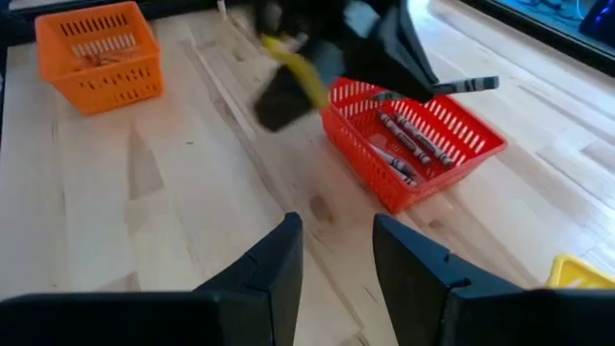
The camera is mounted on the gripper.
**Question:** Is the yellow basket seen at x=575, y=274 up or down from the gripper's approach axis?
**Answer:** down

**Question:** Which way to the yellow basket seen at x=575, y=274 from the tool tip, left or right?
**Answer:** right

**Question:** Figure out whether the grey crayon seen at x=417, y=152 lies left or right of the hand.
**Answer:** right

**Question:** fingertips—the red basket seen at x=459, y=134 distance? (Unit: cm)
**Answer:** 23.8

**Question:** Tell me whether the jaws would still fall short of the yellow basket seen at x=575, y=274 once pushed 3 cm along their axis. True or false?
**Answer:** True

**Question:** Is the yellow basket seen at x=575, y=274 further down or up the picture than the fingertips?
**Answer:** Down

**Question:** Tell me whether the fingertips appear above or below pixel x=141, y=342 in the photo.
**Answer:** Above

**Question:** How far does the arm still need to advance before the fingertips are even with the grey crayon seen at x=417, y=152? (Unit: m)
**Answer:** 0.210

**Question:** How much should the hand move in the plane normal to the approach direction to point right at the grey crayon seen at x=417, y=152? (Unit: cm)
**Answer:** 9.5 to the right, 3.5 down

